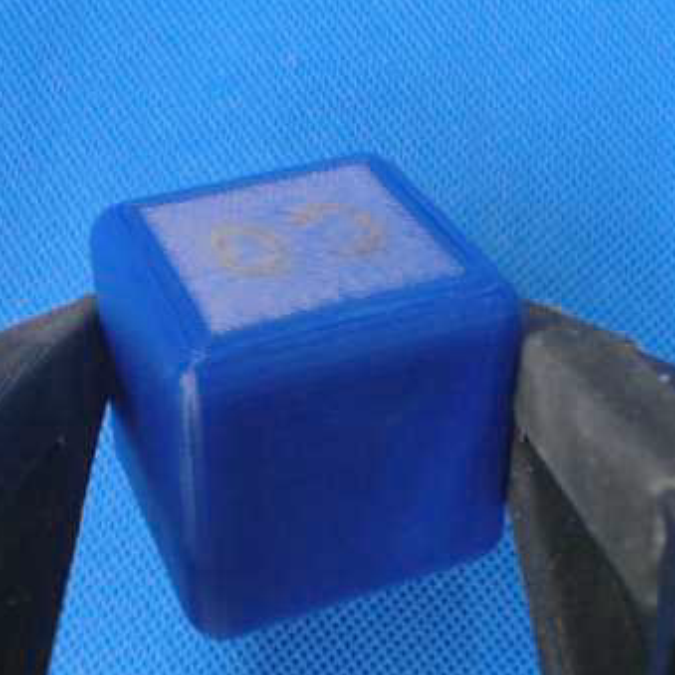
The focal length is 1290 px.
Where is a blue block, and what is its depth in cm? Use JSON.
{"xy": [297, 387], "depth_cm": 12.9}
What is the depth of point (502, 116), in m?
0.22
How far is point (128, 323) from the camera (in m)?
0.14
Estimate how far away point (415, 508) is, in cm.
14.3
